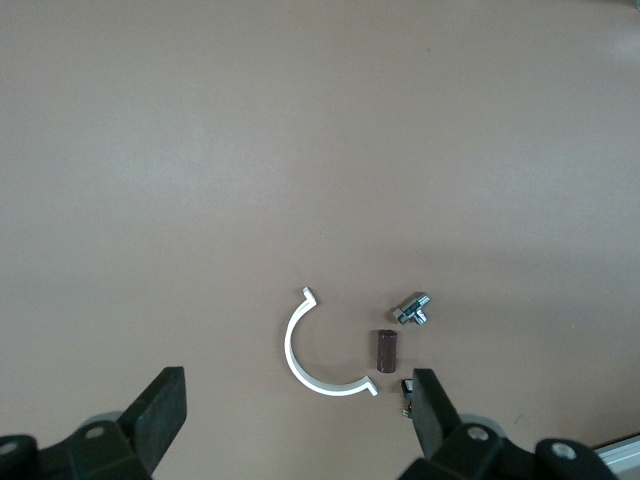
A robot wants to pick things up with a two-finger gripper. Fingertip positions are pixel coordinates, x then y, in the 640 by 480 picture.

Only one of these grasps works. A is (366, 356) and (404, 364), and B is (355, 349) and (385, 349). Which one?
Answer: A

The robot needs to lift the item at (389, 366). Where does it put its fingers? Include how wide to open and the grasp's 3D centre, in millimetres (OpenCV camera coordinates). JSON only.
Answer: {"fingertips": [[371, 349], [401, 350]], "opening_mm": 48, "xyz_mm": [100, 168, 615]}

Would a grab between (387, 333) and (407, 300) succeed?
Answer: No

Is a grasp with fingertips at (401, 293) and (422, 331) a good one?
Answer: Yes

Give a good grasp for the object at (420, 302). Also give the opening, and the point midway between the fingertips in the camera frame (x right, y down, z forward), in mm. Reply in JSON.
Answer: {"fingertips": [[404, 296], [424, 326]], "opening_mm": 58, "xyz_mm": [143, 105, 609]}

